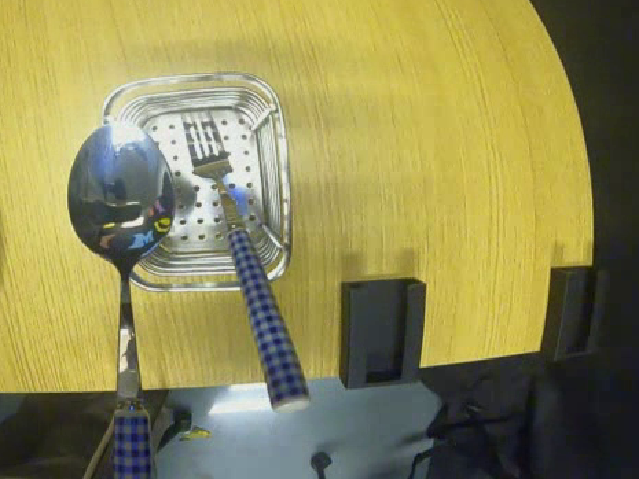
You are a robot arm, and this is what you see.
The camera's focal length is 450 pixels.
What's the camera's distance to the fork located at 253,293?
Its depth is about 16.8 cm.
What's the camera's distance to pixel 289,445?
Its depth is about 104.6 cm.
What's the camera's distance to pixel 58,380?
Its depth is about 26.6 cm.
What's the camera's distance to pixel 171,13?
Its depth is about 26.4 cm.
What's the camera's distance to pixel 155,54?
Its depth is about 26.5 cm.
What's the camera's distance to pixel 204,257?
Its depth is about 26.0 cm.
